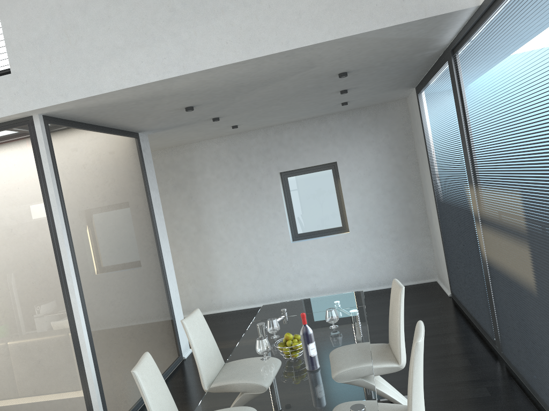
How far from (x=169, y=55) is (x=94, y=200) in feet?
5.40

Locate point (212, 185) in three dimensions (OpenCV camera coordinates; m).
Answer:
(-0.96, -0.31, 7.41)

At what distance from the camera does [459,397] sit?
354 centimetres

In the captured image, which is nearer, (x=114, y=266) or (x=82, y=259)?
(x=82, y=259)

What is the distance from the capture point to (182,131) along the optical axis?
236 inches

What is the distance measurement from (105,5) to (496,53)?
106 inches

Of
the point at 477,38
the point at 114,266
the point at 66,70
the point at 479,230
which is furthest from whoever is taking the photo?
the point at 114,266

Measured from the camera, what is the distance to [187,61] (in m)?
3.35

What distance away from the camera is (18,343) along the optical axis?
3885 mm

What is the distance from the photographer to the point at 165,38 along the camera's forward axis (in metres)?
3.36

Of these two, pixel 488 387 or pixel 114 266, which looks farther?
pixel 114 266

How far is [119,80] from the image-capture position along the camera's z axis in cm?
343

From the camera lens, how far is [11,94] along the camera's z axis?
357 centimetres

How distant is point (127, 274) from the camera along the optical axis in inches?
183

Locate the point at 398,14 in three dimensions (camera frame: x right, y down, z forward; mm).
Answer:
(808, -1254, 3110)

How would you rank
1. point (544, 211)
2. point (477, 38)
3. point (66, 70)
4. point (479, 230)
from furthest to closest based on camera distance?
point (479, 230) > point (66, 70) > point (477, 38) > point (544, 211)

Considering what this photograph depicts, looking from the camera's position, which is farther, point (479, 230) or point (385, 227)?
point (385, 227)

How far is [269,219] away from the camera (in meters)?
7.31

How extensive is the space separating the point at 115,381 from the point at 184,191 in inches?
149

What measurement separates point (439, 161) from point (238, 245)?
11.2ft

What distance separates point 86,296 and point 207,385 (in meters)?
1.29

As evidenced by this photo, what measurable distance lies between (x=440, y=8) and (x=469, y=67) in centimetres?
70

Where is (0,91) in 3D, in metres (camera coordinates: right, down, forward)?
(-2.06, -0.86, 3.58)
